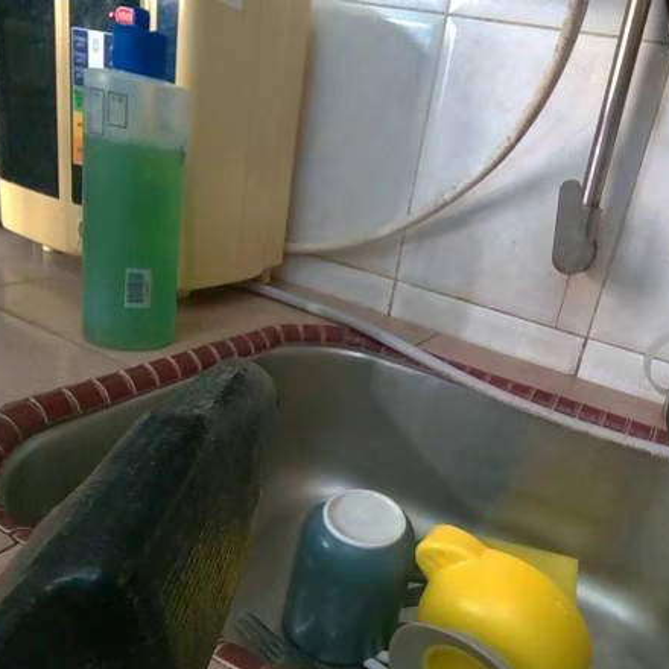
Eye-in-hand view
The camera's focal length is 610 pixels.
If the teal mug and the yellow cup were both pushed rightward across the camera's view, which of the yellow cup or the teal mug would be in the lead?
the yellow cup
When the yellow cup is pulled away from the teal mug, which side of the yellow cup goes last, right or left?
left
